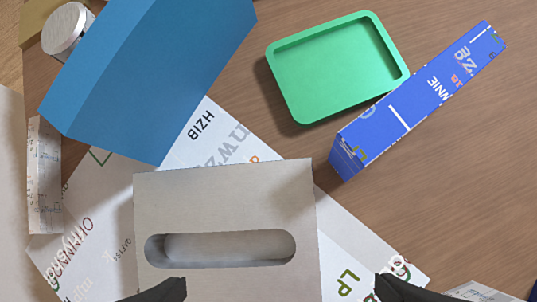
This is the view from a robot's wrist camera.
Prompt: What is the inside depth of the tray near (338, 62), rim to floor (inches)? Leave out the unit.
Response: 0.4

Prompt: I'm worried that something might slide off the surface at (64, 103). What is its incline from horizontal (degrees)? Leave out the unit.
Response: 0

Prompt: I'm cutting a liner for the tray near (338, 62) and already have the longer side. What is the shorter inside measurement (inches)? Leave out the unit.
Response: 3.1

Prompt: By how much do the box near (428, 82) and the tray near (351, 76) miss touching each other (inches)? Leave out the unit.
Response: 0.4

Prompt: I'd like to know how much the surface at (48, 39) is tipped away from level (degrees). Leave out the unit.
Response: 0

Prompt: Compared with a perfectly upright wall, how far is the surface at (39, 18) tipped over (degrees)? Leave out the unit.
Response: 90

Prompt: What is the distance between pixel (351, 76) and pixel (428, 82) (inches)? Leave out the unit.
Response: 4.9

